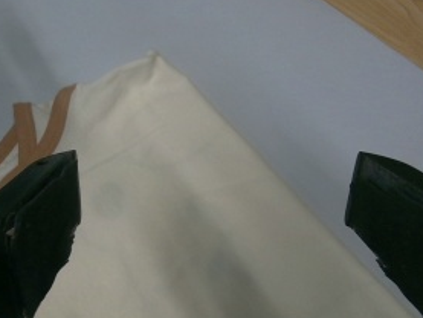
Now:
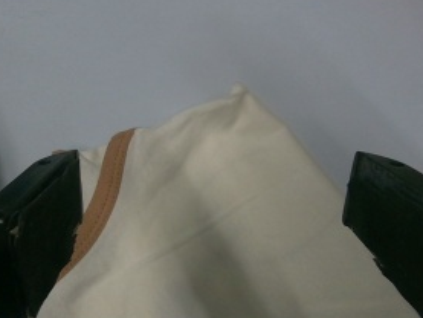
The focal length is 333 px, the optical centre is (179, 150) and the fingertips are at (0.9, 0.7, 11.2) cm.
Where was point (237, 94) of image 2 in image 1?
[150, 56]
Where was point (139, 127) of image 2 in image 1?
[79, 82]
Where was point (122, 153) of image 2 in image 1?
[66, 103]
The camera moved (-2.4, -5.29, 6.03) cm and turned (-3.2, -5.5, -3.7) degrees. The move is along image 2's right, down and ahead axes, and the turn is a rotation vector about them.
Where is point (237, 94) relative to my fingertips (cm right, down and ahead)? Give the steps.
In image 1: (150, 56)
Lens distortion: small
Without the rotation = (150, 56) rotated by (3.2, 5.5, 3.7) degrees = (189, 35)
Disparity in y = 35 - 94 = -59 px
Pixels from centre = 35 - 150 = -115 px
Depth = (focal length · move down - pixels from centre · move ahead) / disparity = (333 · (-5.29) - (-115) · 6.03) / (-59) = (-1761.57 - (-693.45)) / (-59) = -1068.12 / (-59) = 18.1 cm
Right of the camera = (x - centre x) · depth / focal length = (237 - 179) · 18.1 / 333 = 3.2 cm
Down from the camera = (y - centre y) · depth / focal length = (94 - 150) · 18.1 / 333 = -3.0 cm
Offset = (right, down, depth) - fingertips = (3.2, -3.0, 18.1) - (0.9, 0.7, 11.2) = (2.3, -3.7, 6.9) cm
If I closed now, would that point be between the fingertips? no
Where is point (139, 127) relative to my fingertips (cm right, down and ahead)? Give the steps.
In image 1: (79, 82)
Lens distortion: small
Without the rotation = (79, 82) rotated by (3.2, 5.5, 3.7) degrees = (117, 59)
Disparity in y = 59 - 127 = -68 px
Pixels from centre = 59 - 150 = -91 px
Depth = (focal length · move down - pixels from centre · move ahead) / disparity = (333 · (-5.29) - (-91) · 6.03) / (-68) = (-1761.57 - (-548.73)) / (-68) = -1212.84 / (-68) = 17.8 cm
Right of the camera = (x - centre x) · depth / focal length = (139 - 179) · 17.8 / 333 = -2.1 cm
Down from the camera = (y - centre y) · depth / focal length = (127 - 150) · 17.8 / 333 = -1.2 cm
Offset = (right, down, depth) - fingertips = (-2.1, -1.2, 17.8) - (0.9, 0.7, 11.2) = (-3.0, -1.9, 6.6) cm
If I closed now, would that point be between the fingertips? no
